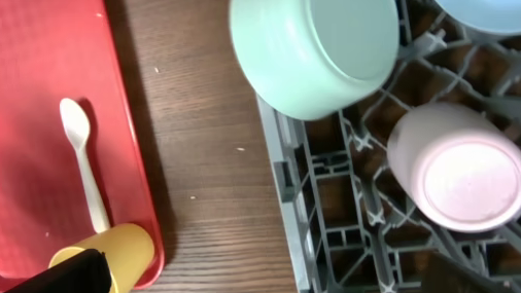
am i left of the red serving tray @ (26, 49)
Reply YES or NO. NO
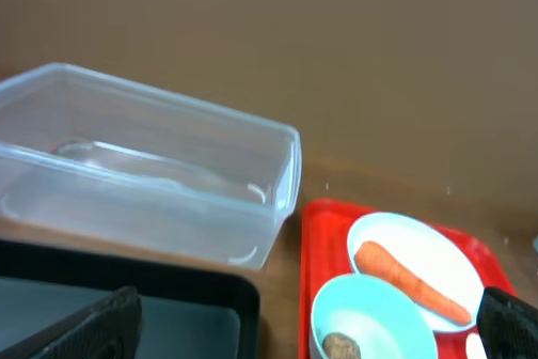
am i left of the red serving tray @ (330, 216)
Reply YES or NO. YES
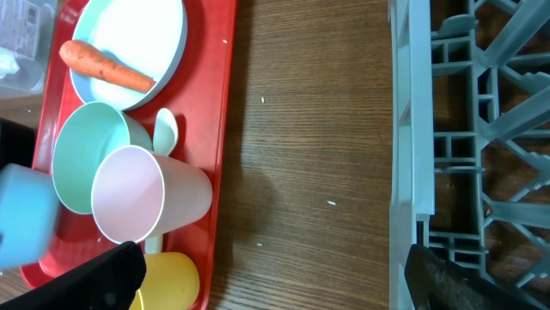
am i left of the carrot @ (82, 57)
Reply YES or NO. NO
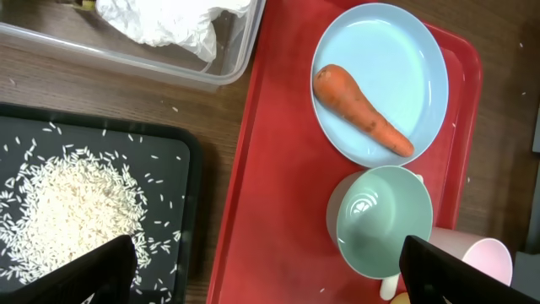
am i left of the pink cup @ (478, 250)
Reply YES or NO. YES
